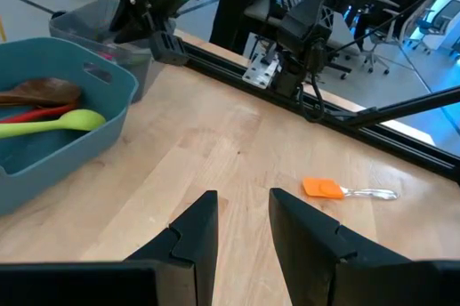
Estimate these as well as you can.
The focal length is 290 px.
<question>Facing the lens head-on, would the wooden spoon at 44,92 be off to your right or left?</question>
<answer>Right</answer>
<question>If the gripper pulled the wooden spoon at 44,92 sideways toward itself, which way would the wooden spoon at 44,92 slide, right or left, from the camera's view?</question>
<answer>Right</answer>
